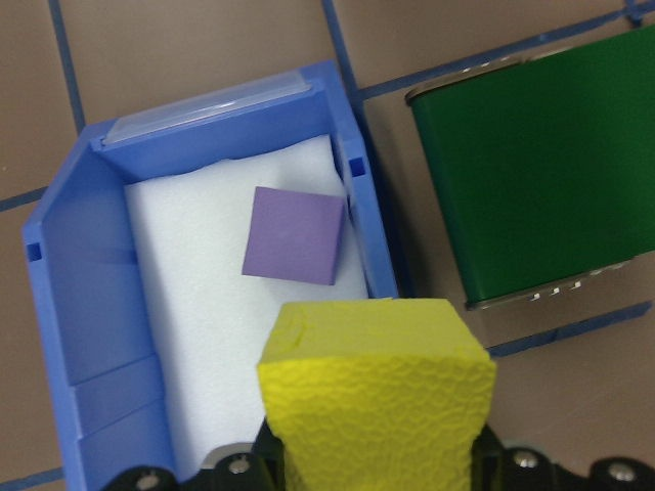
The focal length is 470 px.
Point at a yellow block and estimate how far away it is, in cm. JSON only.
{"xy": [376, 386], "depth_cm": 11.9}
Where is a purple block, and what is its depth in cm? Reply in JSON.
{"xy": [294, 237], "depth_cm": 31.4}
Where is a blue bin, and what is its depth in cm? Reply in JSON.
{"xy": [100, 355], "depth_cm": 30.6}
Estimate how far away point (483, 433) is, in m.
0.123
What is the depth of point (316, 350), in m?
0.123
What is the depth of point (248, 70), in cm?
41.7
